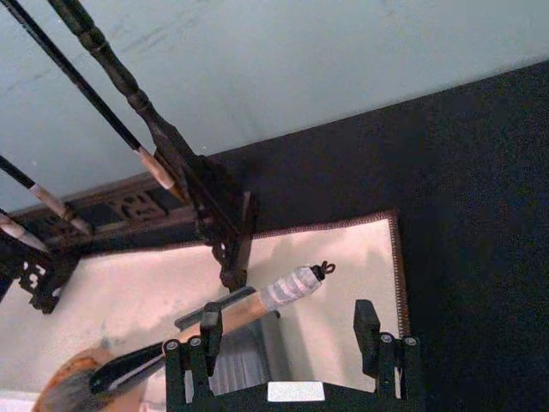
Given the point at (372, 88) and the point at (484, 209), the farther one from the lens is the point at (372, 88).
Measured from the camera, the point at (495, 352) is 0.19 m away.
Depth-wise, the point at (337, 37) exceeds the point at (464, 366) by 0.13 m.
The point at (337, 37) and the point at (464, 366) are 0.29 m apart.
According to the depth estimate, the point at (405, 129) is 0.33 m from the camera.
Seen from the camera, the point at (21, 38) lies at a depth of 0.37 m.
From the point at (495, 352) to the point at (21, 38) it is 0.52 m.
